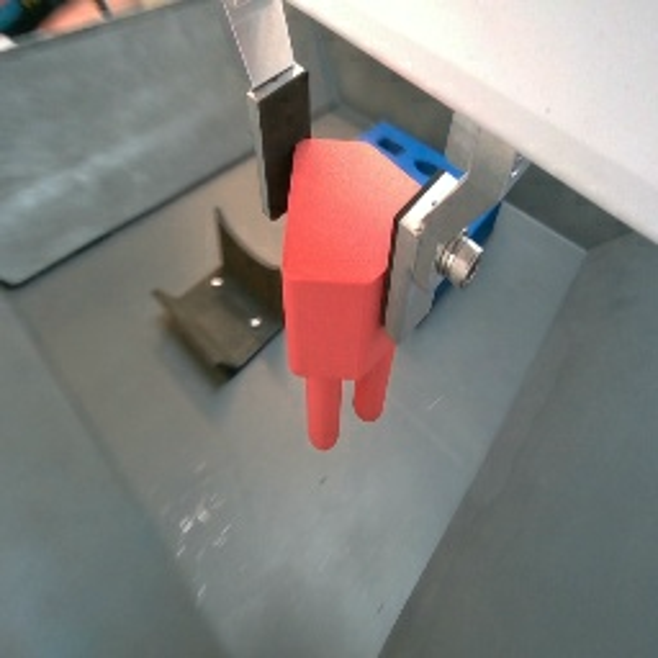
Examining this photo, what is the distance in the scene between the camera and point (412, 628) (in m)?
0.318

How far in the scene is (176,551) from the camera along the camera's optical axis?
0.355m

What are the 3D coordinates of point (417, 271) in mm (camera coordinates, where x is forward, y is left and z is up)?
(113, -27, 12)

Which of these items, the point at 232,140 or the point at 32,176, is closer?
the point at 32,176

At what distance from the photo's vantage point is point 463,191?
102 millimetres

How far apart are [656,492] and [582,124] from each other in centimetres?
30.0

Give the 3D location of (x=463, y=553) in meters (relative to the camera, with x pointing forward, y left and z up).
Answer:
(0.339, -0.121, -0.144)

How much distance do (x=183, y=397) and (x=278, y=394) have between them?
0.104 m

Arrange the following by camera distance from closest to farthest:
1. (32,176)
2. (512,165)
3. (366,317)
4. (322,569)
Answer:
1. (512,165)
2. (366,317)
3. (322,569)
4. (32,176)

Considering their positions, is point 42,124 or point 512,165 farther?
point 42,124

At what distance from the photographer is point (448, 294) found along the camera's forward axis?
548 millimetres

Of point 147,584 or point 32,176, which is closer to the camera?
point 147,584

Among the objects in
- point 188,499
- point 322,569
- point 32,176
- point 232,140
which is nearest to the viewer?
point 322,569

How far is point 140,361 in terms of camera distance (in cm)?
46.1

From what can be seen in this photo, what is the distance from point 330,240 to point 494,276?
1.682ft

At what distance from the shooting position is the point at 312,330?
131 mm

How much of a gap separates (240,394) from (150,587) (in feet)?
0.563

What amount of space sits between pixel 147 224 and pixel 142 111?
0.441 feet

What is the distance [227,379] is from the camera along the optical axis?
455 mm

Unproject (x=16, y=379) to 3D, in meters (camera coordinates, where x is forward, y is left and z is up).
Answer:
(0.394, 0.302, -0.037)

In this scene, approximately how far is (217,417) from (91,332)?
0.612 feet

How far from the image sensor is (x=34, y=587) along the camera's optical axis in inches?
10.29

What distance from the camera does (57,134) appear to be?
21.39 inches
